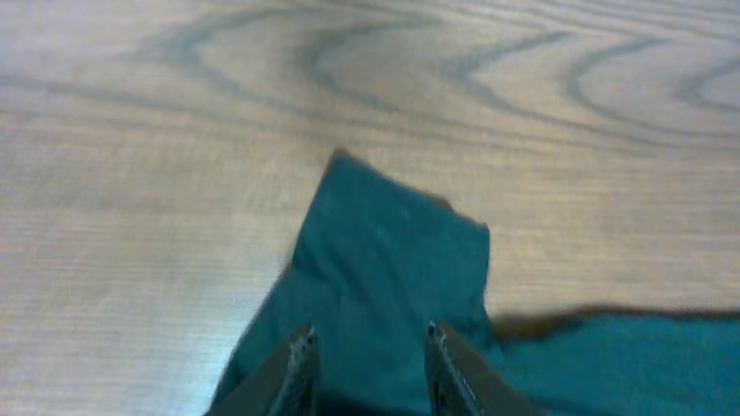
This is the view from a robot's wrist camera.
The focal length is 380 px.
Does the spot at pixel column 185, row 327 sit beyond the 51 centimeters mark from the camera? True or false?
false
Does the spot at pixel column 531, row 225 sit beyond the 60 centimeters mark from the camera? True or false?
false
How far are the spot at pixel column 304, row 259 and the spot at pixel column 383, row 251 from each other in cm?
I get 5.4 centimeters.
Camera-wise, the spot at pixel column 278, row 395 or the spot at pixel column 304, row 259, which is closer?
The spot at pixel column 278, row 395 is nearer.
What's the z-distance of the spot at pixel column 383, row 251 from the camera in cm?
26.3 centimeters, roughly.
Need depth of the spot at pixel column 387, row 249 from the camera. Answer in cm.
Maybe 26.3 centimeters.
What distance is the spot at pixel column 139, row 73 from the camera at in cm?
24.5 centimeters or so.
